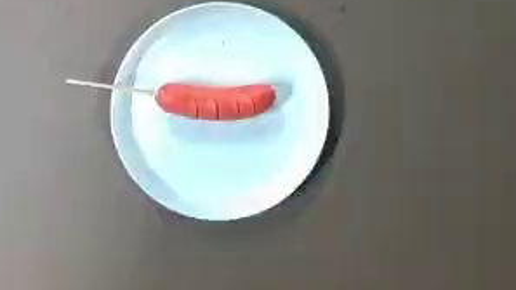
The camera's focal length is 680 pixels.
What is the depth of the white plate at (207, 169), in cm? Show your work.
Physical size ~ 18.5 cm
Opposite edges: (220, 2), (220, 219)
Size in pixels = 219 - 2 = 217 px
Distance = focal length * physical size / size in pixels = 680 * 18.5 / 217 = 58.0 cm
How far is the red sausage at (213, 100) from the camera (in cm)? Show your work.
Physical size ~ 9.8 cm
Opposite edges: (155, 100), (273, 102)
Size in pixels = sqrt((273 - 155)**2 + (102 - 100)**2) = 118 px
Distance = focal length * physical size / size in pixels = 680 * 9.8 / 118 = 56.5 cm
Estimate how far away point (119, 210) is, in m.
0.603
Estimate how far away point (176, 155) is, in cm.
59.0
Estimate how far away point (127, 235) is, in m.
0.607
